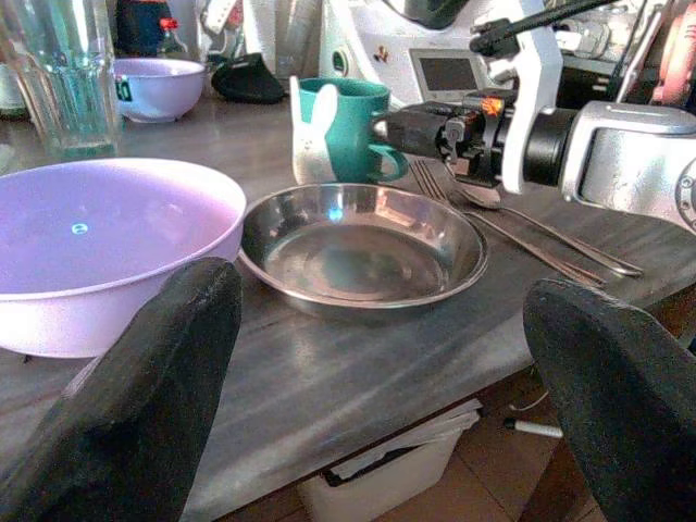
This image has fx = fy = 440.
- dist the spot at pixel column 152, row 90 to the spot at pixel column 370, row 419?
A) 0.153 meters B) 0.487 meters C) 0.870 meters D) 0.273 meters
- B
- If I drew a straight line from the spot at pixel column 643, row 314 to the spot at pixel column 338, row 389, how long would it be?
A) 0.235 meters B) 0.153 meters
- B
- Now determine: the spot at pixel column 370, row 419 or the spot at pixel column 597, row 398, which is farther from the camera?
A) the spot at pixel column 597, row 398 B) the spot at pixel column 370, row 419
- B
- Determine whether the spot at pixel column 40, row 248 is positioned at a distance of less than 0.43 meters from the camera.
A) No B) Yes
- B
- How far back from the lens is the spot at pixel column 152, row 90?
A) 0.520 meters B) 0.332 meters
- A
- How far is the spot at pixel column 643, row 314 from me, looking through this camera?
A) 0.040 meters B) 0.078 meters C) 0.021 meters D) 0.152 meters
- B
